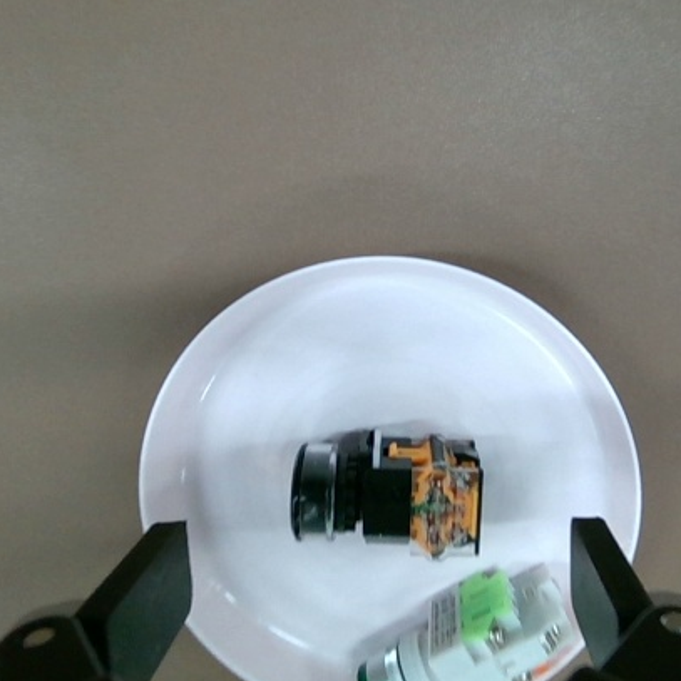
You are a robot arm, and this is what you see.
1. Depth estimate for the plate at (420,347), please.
The camera is 24.2 cm from the plate at (420,347).
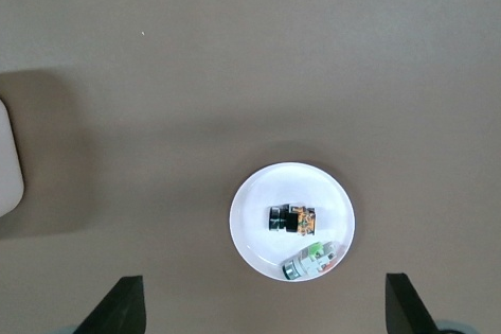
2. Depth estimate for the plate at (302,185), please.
The camera is 60.5 cm from the plate at (302,185).
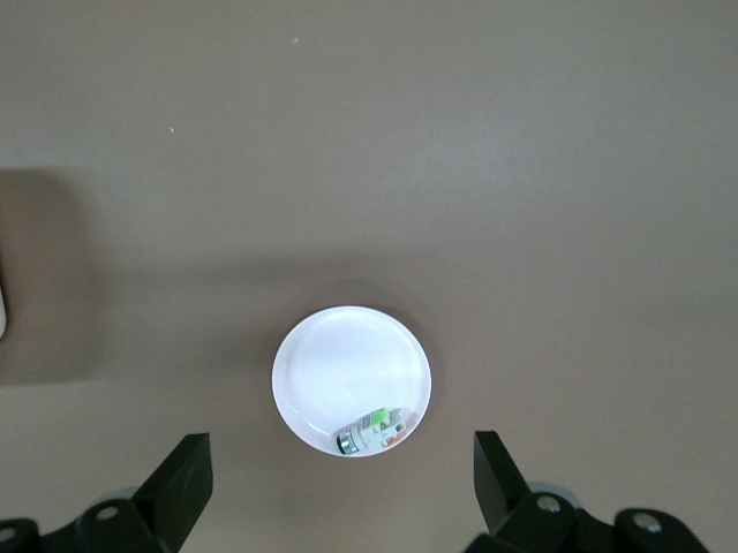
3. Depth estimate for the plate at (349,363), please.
The camera is 52.6 cm from the plate at (349,363).
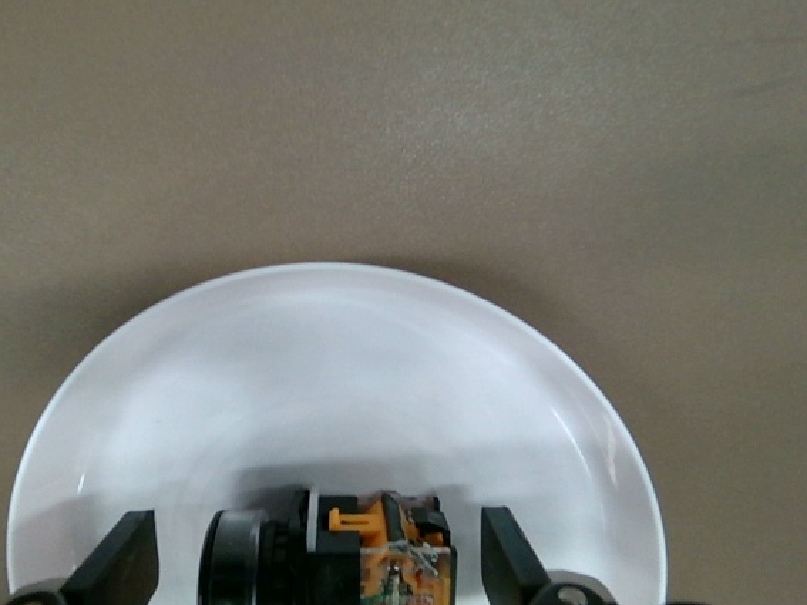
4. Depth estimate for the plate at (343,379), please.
The camera is 15.9 cm from the plate at (343,379).
